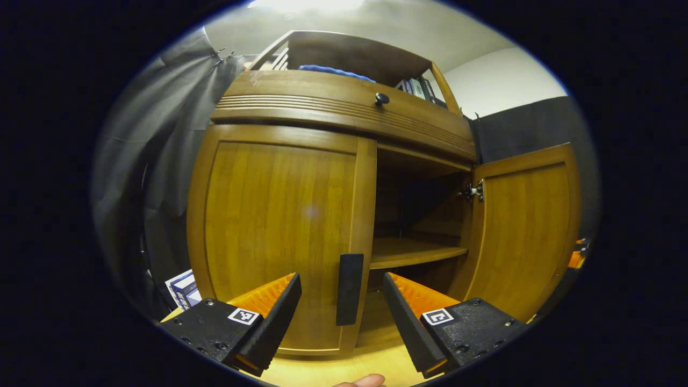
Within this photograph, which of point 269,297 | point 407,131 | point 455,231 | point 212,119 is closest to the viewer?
point 269,297

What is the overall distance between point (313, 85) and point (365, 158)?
17.5 cm

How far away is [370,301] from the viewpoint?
1.663 ft

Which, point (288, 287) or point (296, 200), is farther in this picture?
point (296, 200)

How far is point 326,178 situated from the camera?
224 mm

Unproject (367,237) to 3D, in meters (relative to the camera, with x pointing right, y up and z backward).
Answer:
(0.034, -0.066, -0.229)

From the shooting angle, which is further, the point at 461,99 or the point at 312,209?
the point at 461,99

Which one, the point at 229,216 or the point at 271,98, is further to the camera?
the point at 271,98

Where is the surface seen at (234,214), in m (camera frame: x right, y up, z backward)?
(-0.140, -0.028, -0.187)

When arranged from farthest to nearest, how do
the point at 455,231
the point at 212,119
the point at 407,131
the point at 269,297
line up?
1. the point at 455,231
2. the point at 407,131
3. the point at 212,119
4. the point at 269,297

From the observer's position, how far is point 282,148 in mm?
212

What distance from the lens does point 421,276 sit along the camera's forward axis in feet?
1.540

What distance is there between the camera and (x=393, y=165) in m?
0.370

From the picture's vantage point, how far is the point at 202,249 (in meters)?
0.164

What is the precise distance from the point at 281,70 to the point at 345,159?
0.800 ft

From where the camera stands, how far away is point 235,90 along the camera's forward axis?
0.196 m

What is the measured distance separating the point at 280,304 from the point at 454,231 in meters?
0.424

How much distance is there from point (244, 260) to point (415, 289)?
0.201m

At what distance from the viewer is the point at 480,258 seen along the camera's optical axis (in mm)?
258

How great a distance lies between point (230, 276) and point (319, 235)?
0.147 m

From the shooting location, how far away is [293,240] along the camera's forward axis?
20.5cm

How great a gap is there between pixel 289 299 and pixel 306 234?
0.111 metres

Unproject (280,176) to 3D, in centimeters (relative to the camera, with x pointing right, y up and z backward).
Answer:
(-8.1, 2.9, -20.9)
